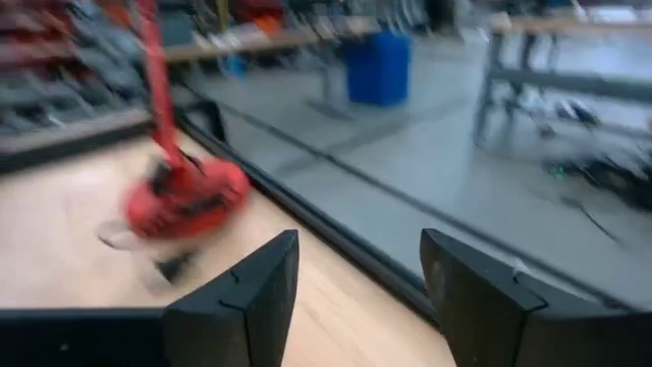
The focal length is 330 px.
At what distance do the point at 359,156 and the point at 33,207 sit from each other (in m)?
2.089

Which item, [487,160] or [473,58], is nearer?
[487,160]

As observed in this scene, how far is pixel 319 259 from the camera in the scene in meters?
0.323

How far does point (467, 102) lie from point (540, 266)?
2233mm

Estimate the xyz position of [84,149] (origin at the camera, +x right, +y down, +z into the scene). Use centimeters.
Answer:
(-41.4, -6.1, 55.6)

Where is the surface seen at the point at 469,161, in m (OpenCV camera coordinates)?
(0.979, -0.161, 2.259)

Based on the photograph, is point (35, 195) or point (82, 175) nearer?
point (35, 195)

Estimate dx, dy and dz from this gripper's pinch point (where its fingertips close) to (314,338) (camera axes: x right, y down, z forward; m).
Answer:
(-0.020, 0.099, 0.142)

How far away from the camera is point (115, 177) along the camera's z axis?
1.586 ft

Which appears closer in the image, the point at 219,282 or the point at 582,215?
the point at 219,282

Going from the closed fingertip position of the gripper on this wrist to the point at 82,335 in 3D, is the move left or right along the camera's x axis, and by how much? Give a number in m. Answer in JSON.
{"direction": "left", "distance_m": 0.037}

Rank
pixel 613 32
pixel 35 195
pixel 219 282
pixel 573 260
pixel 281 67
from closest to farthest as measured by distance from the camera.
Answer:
1. pixel 219 282
2. pixel 35 195
3. pixel 573 260
4. pixel 613 32
5. pixel 281 67

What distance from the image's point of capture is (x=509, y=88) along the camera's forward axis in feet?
8.457

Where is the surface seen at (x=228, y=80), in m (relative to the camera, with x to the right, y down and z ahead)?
(-1.304, -1.393, 4.363)

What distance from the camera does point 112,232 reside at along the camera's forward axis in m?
0.372

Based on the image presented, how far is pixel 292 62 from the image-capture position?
4482 millimetres

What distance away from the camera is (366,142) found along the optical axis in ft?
8.534

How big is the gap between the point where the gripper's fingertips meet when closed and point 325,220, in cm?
23.8

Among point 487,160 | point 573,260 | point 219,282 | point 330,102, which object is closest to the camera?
point 219,282

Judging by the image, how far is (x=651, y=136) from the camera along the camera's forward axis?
76.27 inches

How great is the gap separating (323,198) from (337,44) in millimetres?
1839

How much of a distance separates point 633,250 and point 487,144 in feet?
3.814

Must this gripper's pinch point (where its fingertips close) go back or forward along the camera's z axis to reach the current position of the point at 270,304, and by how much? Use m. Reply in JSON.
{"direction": "back", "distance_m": 0.037}

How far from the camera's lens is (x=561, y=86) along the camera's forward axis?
1.969m

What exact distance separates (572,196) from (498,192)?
15.72 inches

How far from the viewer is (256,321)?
6.3cm

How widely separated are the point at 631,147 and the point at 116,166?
9.565 feet
